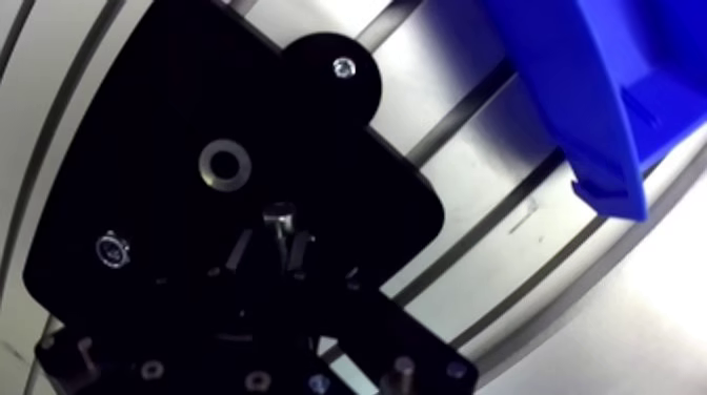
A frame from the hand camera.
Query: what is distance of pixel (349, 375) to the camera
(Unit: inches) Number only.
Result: 9.0
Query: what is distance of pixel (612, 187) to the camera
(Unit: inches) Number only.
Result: 4.9
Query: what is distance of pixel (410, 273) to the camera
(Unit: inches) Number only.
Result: 7.8
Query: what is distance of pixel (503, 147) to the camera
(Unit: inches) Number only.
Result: 6.7
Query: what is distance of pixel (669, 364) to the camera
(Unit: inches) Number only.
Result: 9.2
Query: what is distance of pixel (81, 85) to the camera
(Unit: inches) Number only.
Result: 6.1
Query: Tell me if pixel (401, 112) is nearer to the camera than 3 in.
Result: No
